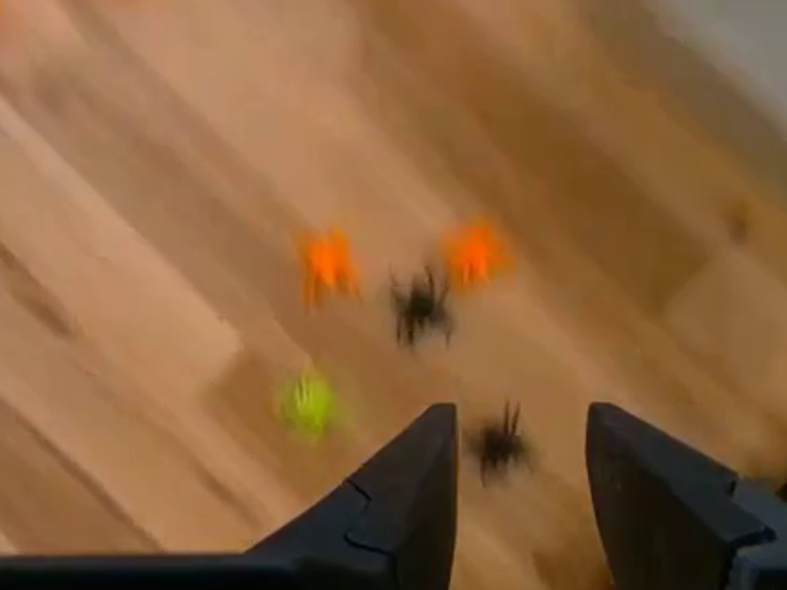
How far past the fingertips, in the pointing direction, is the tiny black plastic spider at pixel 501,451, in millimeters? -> ~123mm.
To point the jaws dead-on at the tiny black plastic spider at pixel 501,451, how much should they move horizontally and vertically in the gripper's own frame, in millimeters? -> 2mm to the right, then 84mm down.
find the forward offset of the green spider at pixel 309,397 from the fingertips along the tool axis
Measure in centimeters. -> ~13.2cm.
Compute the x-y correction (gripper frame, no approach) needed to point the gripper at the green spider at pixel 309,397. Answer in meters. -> 0.079m to the left, then 0.063m down.
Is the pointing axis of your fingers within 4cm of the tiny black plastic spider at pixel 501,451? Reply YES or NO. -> NO.
